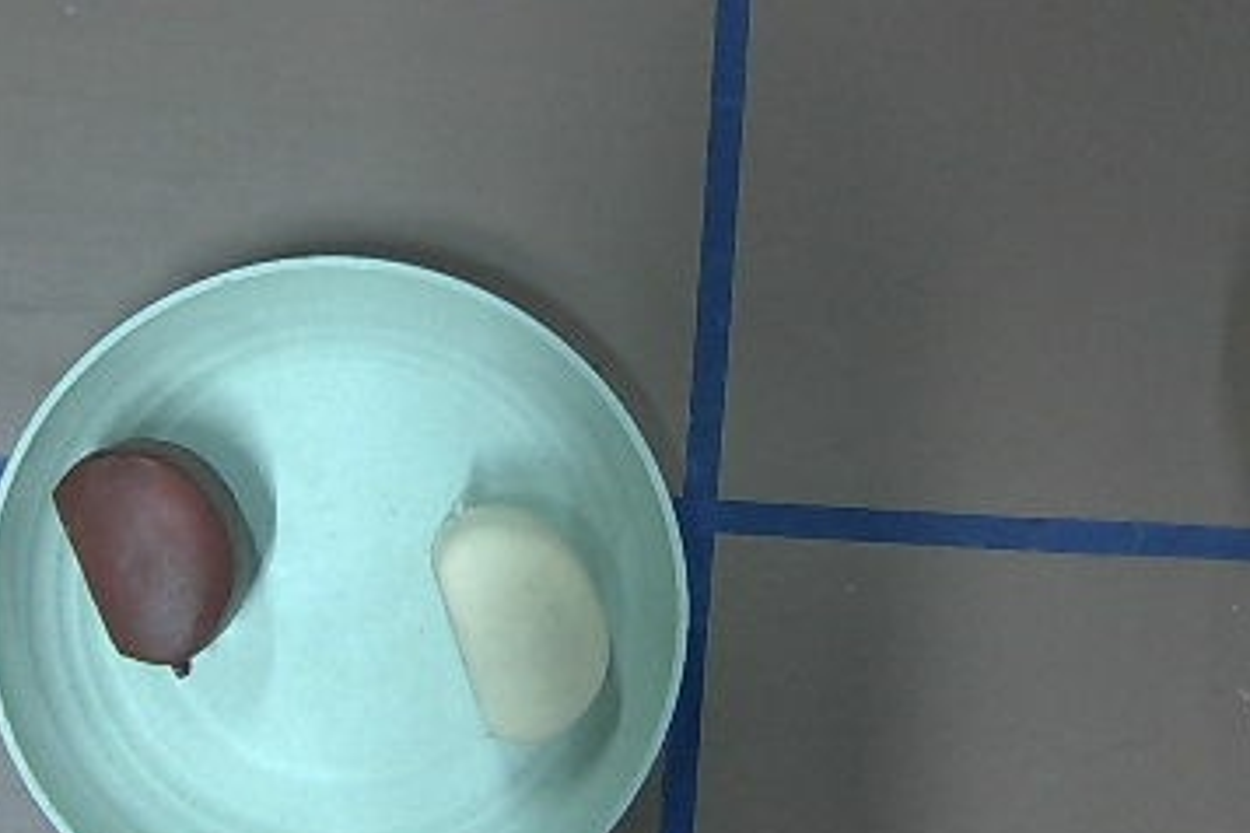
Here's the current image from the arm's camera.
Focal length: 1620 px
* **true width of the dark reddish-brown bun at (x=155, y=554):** 4.5 centimeters
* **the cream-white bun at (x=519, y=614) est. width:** 4.2 centimeters
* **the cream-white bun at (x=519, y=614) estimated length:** 6.7 centimeters
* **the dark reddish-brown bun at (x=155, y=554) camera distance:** 44.4 centimeters
